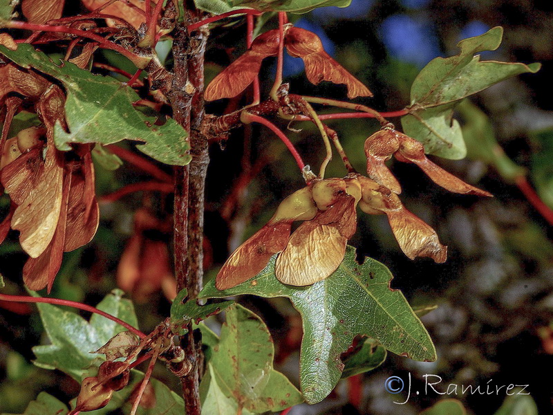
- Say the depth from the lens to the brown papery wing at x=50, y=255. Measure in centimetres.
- The brown papery wing at x=50, y=255 sits about 12.5 centimeters away.
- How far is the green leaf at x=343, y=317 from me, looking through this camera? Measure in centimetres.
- Looks like 13.5 centimeters.
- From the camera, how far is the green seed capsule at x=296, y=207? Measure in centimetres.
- 12.6 centimeters.
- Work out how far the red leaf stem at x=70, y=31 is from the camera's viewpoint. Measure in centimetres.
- Maybe 12.3 centimeters.
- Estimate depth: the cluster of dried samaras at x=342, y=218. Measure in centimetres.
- It's about 12.4 centimeters away.
